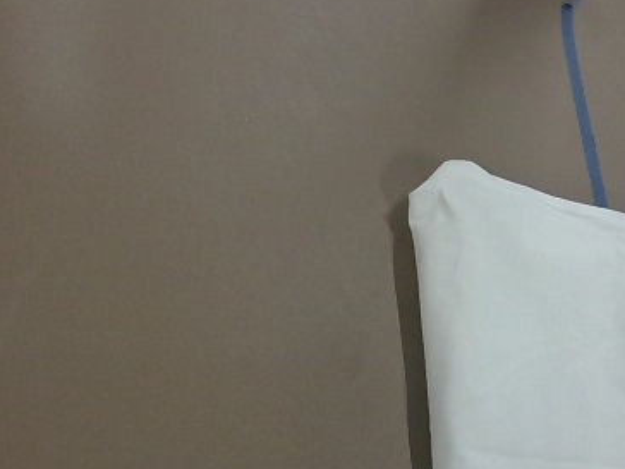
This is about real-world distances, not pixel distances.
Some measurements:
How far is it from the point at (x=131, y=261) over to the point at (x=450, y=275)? 16cm
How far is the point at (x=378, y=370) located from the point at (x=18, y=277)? 16cm
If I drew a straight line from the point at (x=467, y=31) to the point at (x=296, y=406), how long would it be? 26cm
